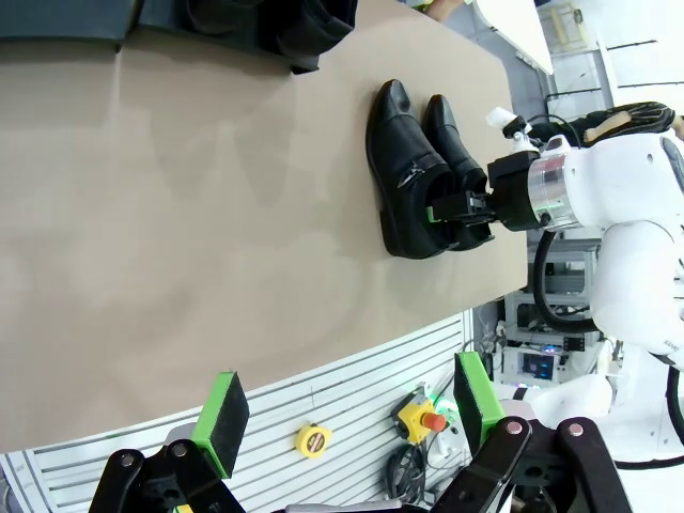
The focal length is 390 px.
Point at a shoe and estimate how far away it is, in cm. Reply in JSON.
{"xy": [412, 175], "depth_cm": 51.1}
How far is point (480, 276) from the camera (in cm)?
76.2
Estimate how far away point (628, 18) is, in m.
2.400
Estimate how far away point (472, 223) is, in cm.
53.6
